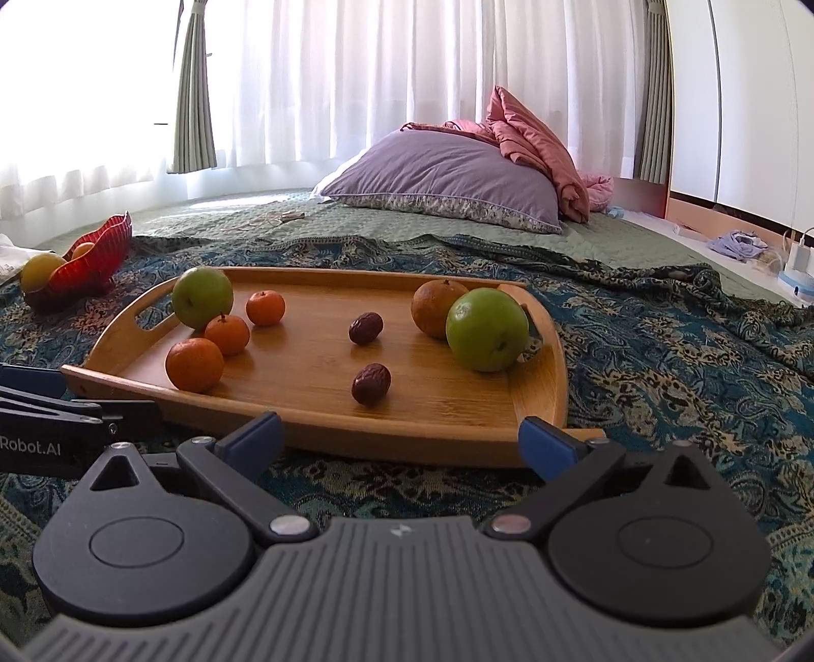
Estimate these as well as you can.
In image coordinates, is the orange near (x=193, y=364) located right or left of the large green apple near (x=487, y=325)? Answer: left
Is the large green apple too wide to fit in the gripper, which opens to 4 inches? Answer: no
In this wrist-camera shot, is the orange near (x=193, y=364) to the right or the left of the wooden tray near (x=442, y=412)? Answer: left
